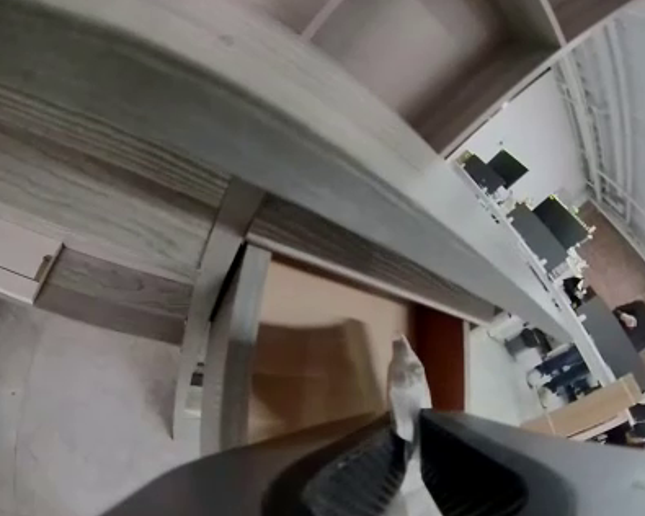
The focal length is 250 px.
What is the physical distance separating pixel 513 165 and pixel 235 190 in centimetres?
331.3

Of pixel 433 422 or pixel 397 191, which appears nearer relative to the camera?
pixel 397 191

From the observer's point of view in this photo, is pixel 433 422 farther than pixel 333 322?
No

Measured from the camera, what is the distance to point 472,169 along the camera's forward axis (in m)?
2.670

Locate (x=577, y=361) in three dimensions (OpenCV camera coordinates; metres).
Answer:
(2.514, 1.018, 1.447)

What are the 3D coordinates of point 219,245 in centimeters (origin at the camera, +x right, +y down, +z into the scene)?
(-3.9, -0.5, 9.7)

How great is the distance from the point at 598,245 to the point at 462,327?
513.3 centimetres

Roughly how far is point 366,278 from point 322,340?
80 millimetres

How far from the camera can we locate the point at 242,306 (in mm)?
97

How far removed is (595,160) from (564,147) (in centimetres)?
58.9

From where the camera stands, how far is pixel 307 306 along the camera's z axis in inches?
7.04

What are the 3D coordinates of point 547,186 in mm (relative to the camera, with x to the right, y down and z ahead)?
(3846, -1469, 3136)

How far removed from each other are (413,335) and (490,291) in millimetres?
173

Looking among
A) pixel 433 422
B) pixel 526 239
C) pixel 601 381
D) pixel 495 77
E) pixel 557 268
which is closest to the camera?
pixel 433 422

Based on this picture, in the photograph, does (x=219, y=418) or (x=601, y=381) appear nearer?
(x=219, y=418)

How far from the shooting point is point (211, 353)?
12.4 cm

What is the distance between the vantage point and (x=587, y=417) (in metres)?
0.745

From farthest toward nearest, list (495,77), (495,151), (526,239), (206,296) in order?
1. (495,151)
2. (526,239)
3. (495,77)
4. (206,296)

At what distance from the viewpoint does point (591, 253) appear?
261.5cm

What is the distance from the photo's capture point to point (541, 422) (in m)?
1.016

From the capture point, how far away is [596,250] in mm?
2545

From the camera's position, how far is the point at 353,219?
45 mm

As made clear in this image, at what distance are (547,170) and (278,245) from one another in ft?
16.091
